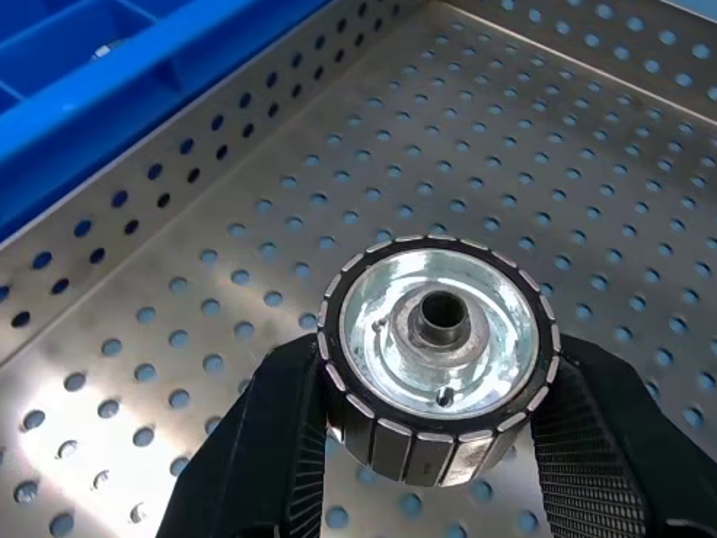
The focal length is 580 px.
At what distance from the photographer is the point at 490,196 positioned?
10.74 inches

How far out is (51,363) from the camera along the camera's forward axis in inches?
8.29

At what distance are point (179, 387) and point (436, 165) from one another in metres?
0.158

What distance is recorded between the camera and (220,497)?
0.061 m

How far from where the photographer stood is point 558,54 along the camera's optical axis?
0.337 metres

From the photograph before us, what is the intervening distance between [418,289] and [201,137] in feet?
0.581

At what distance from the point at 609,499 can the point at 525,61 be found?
1.021 feet

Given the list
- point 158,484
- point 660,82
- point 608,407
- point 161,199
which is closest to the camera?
point 608,407

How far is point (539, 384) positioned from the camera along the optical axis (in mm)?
82

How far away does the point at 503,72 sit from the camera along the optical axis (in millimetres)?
325

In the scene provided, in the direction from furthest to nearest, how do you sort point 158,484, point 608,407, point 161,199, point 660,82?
point 660,82 > point 161,199 > point 158,484 > point 608,407

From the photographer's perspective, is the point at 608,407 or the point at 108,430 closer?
the point at 608,407

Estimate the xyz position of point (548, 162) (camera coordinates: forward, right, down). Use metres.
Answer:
(0.290, 0.096, -0.054)

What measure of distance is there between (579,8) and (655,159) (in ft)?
0.310

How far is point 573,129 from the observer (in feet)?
1.000

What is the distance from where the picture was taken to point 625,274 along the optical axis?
0.828 ft

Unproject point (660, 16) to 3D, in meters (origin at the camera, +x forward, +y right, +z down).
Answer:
(0.295, 0.156, -0.130)

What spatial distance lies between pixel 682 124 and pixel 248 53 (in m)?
0.234

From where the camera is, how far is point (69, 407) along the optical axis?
202 mm

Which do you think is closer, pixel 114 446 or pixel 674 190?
pixel 114 446

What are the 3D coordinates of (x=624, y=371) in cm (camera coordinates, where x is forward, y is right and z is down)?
(7.9, 3.7, 1.4)

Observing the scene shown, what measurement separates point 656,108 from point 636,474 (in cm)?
30.9

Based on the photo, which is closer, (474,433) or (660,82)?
(474,433)
